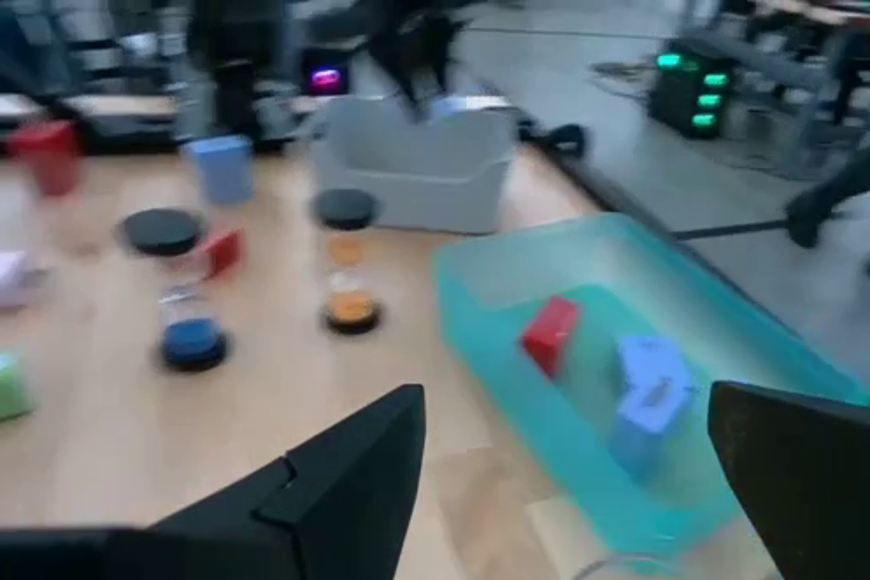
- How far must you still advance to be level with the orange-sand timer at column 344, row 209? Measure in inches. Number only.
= 11.2
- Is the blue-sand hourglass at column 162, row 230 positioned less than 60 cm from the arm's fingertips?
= yep
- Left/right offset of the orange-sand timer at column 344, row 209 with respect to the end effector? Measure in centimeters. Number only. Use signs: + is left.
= 12.9
